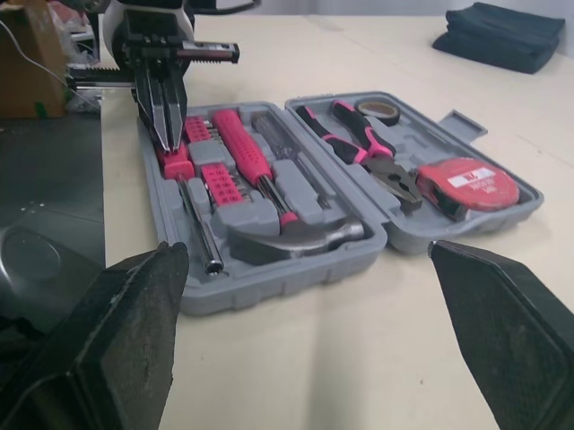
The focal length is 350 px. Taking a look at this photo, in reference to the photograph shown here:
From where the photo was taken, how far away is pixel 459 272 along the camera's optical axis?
85 mm

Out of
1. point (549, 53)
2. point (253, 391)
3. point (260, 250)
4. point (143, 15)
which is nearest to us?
point (253, 391)

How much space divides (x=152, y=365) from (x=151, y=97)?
22.0cm

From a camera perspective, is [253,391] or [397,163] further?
[397,163]

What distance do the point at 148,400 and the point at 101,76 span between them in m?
0.26

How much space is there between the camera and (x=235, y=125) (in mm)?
291

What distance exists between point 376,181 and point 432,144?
92mm

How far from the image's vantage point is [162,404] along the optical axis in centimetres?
7.4

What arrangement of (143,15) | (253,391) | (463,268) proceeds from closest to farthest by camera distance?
(463,268)
(253,391)
(143,15)

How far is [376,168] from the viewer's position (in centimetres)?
26.1

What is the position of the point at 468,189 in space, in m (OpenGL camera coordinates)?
(0.121, 0.016, -0.235)

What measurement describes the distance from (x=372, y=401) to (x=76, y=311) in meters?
0.14

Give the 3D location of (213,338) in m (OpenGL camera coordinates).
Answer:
(-0.036, -0.060, -0.170)

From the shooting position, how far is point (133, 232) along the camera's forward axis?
0.22 m

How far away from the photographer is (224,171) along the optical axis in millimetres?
245

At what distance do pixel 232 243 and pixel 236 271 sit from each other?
0.02m

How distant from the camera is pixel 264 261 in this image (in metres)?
0.20

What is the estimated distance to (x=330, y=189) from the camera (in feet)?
0.79

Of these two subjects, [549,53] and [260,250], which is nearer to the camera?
[260,250]

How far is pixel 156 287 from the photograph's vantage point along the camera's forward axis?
0.08 metres

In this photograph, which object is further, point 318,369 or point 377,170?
point 377,170

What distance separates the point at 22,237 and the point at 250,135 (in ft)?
0.84

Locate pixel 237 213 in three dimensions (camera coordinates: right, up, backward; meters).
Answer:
(-0.030, 0.000, -0.211)
